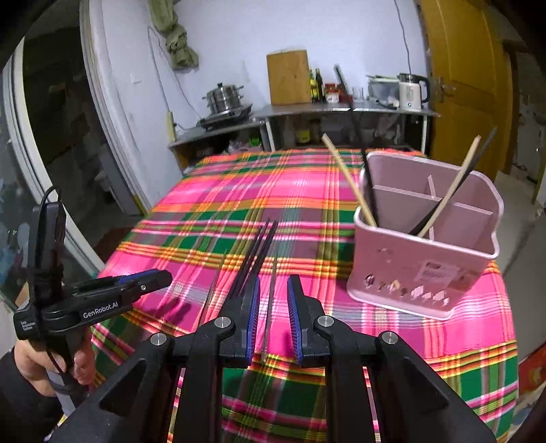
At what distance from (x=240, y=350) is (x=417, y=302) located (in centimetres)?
20.7

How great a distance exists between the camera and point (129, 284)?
0.157 metres

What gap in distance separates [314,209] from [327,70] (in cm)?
142.6

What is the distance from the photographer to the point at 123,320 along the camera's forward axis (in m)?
0.249

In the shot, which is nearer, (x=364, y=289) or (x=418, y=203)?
(x=418, y=203)

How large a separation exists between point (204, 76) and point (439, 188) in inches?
72.51

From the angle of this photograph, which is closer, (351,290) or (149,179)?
(351,290)

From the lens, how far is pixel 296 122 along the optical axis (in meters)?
1.386

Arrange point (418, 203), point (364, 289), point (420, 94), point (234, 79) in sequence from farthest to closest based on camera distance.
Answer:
point (234, 79) → point (420, 94) → point (364, 289) → point (418, 203)

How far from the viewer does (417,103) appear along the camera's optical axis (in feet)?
2.721

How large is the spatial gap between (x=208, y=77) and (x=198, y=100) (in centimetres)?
22.3

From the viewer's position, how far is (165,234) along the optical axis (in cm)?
40.0

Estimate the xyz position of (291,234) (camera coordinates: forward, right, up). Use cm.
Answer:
(32.6, 3.2, -0.9)

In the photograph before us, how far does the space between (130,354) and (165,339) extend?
0.247 meters

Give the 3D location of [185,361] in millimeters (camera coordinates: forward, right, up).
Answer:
(63, -32, -50)

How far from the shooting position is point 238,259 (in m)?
0.309

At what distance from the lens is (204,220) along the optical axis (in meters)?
0.406

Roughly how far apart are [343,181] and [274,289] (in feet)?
0.915

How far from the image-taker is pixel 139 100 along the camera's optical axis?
0.974 metres

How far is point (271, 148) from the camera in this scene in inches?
49.90

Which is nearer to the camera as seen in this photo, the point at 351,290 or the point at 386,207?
the point at 386,207

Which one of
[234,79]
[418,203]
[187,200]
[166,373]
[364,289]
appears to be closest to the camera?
[166,373]

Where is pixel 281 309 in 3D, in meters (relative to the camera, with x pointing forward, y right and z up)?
(0.233, 0.012, -0.094)
